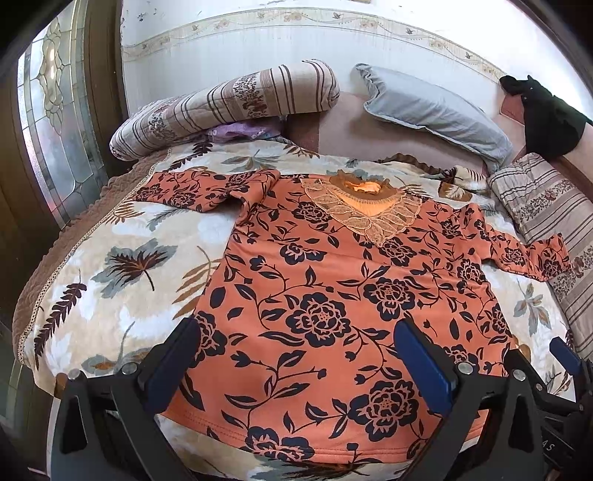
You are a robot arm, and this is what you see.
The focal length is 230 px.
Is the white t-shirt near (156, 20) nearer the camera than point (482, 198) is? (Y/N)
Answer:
not in the image
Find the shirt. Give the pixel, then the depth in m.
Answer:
(334, 296), 0.284 m
